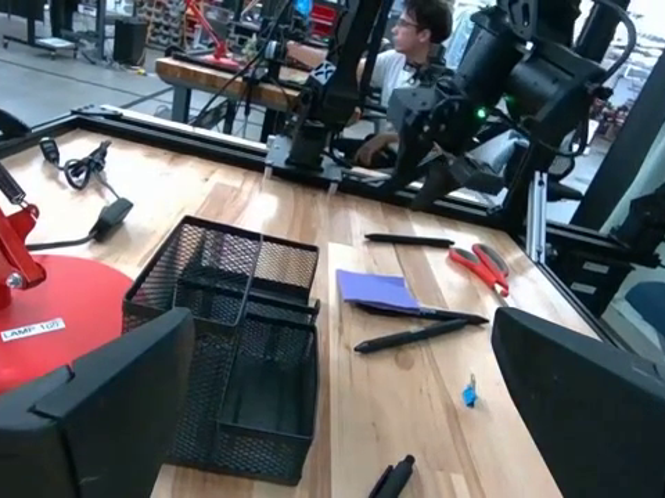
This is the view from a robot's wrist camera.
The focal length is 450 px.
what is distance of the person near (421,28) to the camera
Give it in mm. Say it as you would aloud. five hundred ninety-two millimetres
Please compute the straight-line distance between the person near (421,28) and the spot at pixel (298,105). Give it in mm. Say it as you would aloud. two hundred seventeen millimetres
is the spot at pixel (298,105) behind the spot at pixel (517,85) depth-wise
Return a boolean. true
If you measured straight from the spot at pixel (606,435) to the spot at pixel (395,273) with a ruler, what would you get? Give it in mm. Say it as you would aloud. four hundred fifty-five millimetres
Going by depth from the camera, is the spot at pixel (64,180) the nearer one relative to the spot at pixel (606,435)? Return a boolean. false
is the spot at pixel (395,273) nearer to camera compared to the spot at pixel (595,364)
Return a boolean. false
